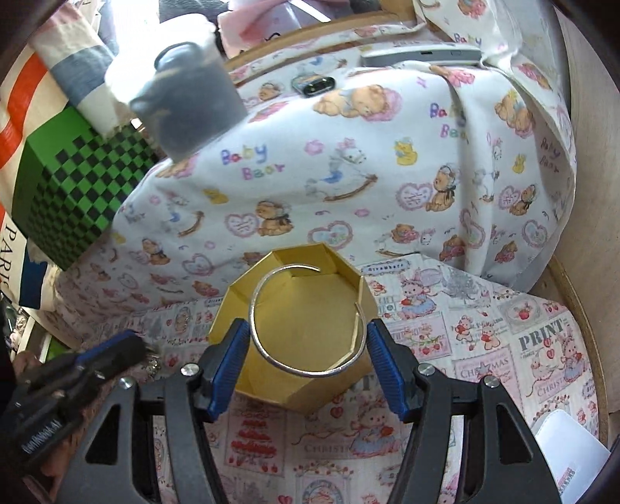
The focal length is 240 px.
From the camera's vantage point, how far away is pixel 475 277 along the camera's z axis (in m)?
0.170

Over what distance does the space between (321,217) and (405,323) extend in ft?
0.336

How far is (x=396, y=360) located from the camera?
0.082 m

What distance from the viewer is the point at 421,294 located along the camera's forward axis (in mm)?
173

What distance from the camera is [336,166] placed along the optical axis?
0.134 m

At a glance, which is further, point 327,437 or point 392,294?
point 392,294

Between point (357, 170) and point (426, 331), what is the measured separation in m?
0.121

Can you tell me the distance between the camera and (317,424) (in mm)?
131

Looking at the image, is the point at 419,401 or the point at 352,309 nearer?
the point at 419,401

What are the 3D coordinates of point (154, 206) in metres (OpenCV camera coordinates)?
(-0.127, -0.045, 0.162)

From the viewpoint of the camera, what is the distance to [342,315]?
176 mm

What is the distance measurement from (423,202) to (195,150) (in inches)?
6.66

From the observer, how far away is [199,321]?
0.237 metres

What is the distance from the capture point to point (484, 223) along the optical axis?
0.138m

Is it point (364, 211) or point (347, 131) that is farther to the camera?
point (364, 211)

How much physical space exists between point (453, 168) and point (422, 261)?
87mm

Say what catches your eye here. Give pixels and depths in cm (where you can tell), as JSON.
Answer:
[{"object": "desk", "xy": [523, 361]}, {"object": "silver open bangle", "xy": [295, 341]}, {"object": "open gold octagonal box", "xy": [310, 318], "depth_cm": 18.8}]

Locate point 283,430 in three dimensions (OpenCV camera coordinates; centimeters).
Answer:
(-1.8, 12.0, 13.7)
